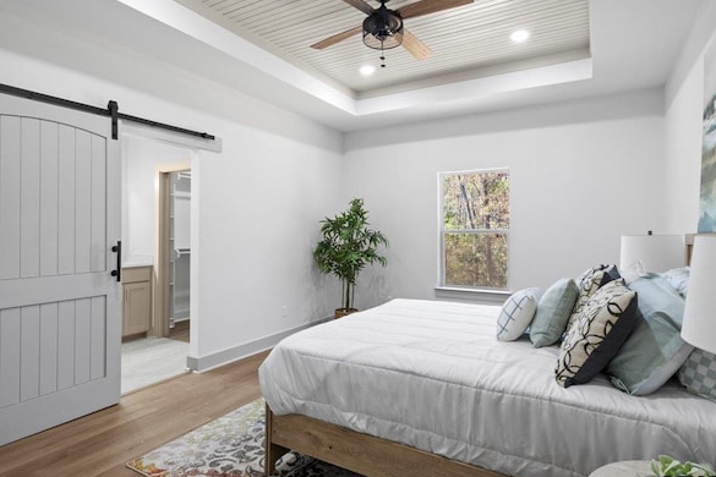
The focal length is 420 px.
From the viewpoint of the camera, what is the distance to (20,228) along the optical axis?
2594 mm

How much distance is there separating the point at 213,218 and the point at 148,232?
6.45ft

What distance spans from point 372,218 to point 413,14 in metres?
3.01

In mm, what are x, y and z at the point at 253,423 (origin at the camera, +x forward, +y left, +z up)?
(2744, 664, -1189)

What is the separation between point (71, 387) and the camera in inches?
111

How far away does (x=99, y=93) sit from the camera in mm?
3021

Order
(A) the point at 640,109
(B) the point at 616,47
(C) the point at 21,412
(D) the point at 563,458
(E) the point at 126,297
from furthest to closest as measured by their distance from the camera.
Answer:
(E) the point at 126,297, (A) the point at 640,109, (B) the point at 616,47, (C) the point at 21,412, (D) the point at 563,458

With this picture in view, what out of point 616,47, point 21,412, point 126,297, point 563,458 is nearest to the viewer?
point 563,458

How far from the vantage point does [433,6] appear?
8.41ft

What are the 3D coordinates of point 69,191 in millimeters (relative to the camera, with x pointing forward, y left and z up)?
(2822, 1890, 310)

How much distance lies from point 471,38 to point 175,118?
257 cm

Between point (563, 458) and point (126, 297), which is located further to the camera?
point (126, 297)

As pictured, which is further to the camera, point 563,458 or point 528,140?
point 528,140

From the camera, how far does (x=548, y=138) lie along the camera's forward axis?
4.36 meters

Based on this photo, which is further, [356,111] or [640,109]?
[356,111]

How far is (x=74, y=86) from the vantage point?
2.88 m

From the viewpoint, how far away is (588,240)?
13.7 feet

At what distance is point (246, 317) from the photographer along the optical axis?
4233 mm

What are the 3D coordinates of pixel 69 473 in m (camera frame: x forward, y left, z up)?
(2.22, 1.48, -1.21)

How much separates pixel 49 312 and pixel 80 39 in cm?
182

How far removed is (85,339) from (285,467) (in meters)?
1.68

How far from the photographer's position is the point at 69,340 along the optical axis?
2820mm

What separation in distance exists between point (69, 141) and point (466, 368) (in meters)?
2.83
